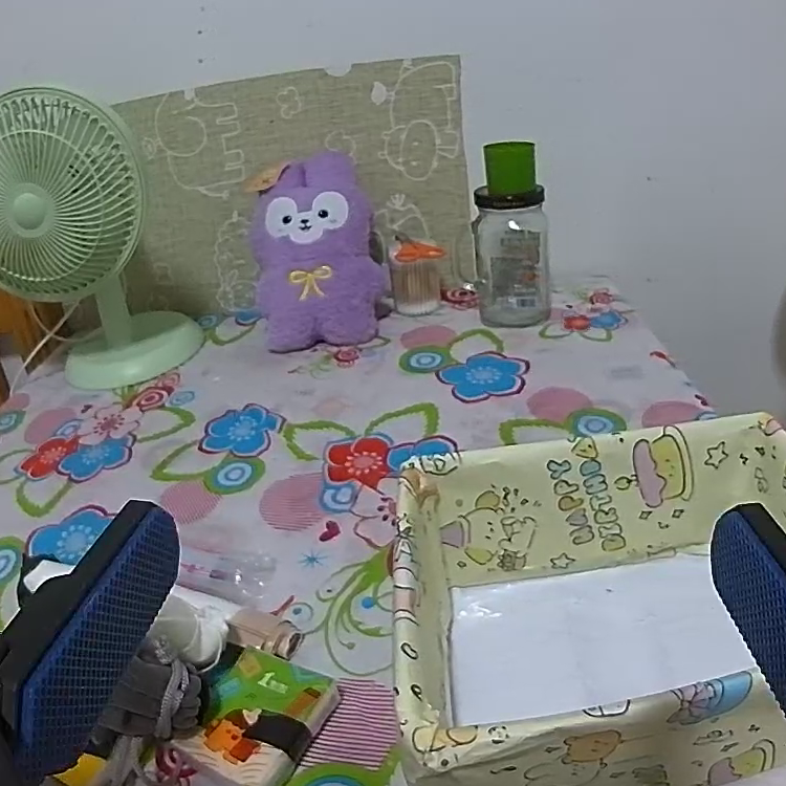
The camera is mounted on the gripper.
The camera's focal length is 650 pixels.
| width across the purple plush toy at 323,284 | 12.2 centimeters. |
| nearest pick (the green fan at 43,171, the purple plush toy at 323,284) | The green fan. |
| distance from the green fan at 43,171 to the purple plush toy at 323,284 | 30.2 centimeters. |
